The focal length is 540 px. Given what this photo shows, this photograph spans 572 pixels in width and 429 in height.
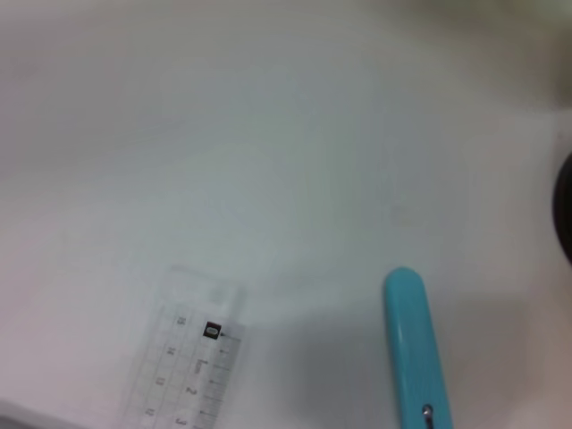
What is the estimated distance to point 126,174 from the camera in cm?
20.5

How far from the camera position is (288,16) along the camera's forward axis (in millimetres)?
227

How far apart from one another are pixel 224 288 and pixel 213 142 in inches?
2.24

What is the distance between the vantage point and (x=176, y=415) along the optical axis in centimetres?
17.9

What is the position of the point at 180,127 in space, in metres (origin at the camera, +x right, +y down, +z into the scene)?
(-0.044, -0.034, 0.212)

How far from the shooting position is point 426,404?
7.44 inches

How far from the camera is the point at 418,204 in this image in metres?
0.211

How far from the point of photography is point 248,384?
0.191 m

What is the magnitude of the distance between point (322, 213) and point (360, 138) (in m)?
0.035

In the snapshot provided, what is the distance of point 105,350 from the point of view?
190 millimetres

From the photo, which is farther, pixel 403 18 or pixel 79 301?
pixel 403 18

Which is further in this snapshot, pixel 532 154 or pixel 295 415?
pixel 532 154

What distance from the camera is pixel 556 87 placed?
0.748ft

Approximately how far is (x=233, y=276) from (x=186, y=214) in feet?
0.098

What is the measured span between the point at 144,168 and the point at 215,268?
0.047 meters

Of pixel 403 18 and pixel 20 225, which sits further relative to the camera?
pixel 403 18

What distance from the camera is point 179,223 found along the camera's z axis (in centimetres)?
20.3

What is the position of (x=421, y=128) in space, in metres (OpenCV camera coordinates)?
(0.052, -0.035, 0.219)

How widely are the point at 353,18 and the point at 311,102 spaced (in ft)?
0.140

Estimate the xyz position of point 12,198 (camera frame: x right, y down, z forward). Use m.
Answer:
(-0.102, -0.006, 0.200)

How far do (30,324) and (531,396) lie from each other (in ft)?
0.590
